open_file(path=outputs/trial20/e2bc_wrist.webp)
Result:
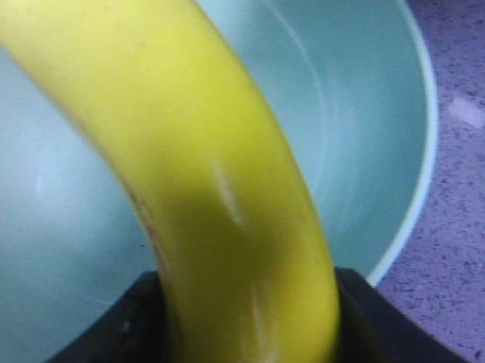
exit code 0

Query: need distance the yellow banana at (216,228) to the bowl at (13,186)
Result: 17 centimeters
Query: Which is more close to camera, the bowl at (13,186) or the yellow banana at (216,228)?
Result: the yellow banana
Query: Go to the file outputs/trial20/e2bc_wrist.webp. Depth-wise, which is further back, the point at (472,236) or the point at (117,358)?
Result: the point at (472,236)
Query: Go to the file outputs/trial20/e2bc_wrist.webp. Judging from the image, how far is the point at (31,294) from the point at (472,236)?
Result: 21 centimeters
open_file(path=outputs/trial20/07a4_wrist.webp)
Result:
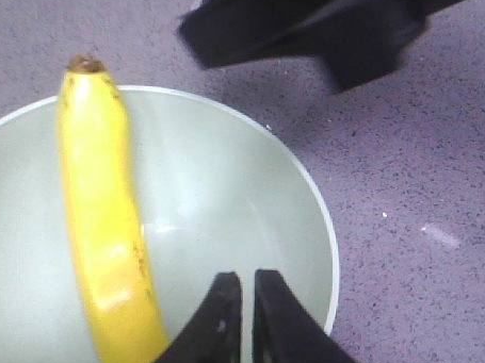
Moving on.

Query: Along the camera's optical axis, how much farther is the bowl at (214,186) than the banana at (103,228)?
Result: 5 centimeters
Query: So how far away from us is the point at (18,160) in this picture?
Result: 28 centimeters
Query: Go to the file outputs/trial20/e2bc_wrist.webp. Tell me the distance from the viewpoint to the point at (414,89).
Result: 19 centimeters
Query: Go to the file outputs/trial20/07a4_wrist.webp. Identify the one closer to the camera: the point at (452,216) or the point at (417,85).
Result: the point at (452,216)
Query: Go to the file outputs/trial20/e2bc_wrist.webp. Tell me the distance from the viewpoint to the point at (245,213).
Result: 8 centimeters
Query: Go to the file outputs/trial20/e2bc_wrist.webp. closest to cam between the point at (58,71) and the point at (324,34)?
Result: the point at (58,71)
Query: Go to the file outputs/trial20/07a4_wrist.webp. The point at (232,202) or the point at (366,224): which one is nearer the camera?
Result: the point at (232,202)
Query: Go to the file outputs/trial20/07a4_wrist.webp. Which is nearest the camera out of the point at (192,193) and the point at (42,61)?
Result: the point at (192,193)
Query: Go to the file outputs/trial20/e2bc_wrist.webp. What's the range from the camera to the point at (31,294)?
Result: 19 centimeters
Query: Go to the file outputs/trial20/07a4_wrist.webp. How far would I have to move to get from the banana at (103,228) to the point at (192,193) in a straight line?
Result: 7 centimeters
